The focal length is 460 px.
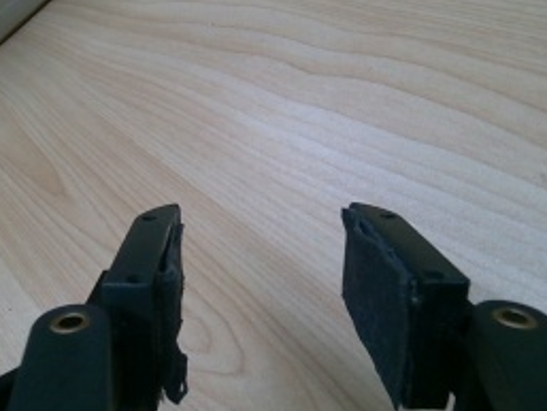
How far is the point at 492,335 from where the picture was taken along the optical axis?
67 millimetres

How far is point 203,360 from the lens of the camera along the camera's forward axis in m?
0.146

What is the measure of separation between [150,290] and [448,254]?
4.15 inches

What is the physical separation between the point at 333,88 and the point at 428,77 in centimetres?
3.6

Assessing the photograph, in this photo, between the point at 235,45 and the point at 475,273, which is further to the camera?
the point at 235,45

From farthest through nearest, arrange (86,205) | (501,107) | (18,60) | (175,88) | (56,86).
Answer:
(18,60), (56,86), (175,88), (86,205), (501,107)

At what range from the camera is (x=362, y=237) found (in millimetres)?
93

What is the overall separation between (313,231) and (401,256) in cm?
8.3

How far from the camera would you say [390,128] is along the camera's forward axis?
0.577ft

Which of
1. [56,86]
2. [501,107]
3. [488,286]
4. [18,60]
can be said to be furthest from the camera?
[18,60]

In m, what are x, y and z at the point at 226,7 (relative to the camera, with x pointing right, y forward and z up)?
(-0.025, 0.241, 0.104)

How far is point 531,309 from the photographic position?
0.240 ft

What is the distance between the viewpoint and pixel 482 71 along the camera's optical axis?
179mm

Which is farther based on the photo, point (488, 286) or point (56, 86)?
point (56, 86)

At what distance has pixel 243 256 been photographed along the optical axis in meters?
0.163

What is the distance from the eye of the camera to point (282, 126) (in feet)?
0.621

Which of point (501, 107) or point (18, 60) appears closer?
point (501, 107)

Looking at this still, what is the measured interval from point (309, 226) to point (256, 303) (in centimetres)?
3.2

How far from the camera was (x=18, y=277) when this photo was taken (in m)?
0.183

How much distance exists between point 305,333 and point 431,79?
107 mm

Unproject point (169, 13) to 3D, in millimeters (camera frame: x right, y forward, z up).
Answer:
(-58, 252, 107)

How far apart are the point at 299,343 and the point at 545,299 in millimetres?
69

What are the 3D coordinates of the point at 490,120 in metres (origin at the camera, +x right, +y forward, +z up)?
(0.074, 0.167, 0.029)
